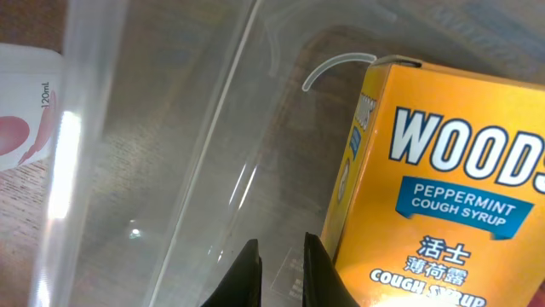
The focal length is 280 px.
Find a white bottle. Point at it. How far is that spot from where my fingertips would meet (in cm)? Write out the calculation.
Where the fingertips would meet: pixel (269, 254), depth ≈ 9.5 cm
White bottle: pixel (31, 65), depth ≈ 11.1 cm
Forward = object depth - fingertip depth = 11.1 - 9.5 = 1.6 cm
Right of the fingertips ≈ -9.7 cm
Down from the fingertips ≈ -7.0 cm
Straight-line distance = sqrt(forward^2 + right^2 + down^2) = sqrt(1.6^2 + (-9.7)^2 + (-7.0)^2) = 12.1 cm
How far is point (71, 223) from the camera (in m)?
0.166
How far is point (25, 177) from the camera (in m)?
0.163
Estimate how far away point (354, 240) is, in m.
0.082
